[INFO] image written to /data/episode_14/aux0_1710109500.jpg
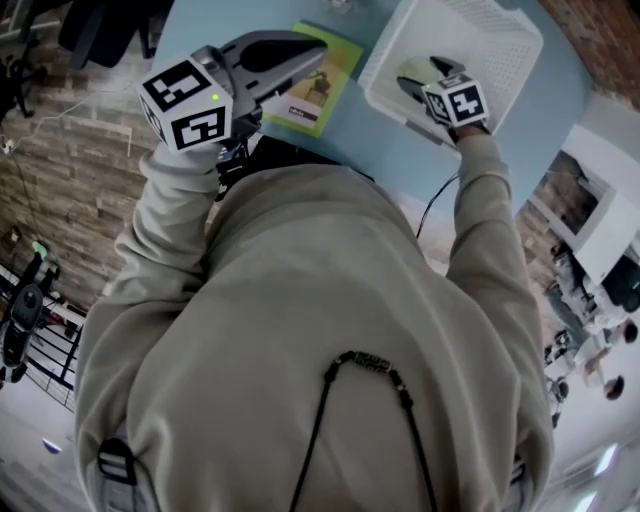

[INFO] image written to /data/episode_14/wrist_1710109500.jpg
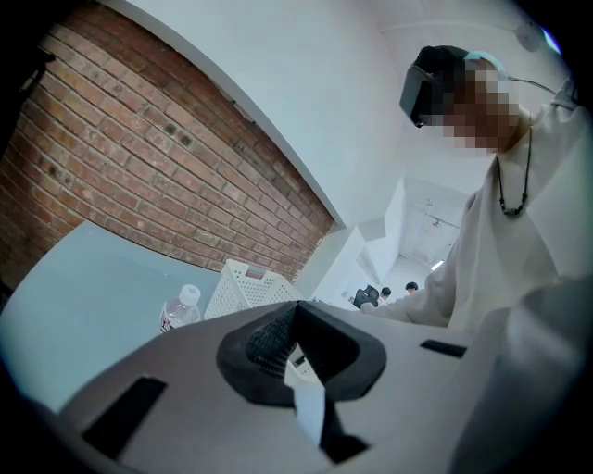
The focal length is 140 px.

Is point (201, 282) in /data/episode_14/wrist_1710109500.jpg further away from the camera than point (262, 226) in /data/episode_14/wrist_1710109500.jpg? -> nope
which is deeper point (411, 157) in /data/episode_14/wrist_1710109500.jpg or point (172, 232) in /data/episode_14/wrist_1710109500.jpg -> point (411, 157) in /data/episode_14/wrist_1710109500.jpg
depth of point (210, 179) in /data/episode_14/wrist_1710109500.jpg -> approx. 49.3 centimetres
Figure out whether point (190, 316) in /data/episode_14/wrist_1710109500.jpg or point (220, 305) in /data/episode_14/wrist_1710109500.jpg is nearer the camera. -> point (190, 316) in /data/episode_14/wrist_1710109500.jpg
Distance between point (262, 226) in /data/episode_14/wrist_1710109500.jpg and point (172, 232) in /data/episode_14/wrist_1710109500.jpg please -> approx. 42.8 centimetres
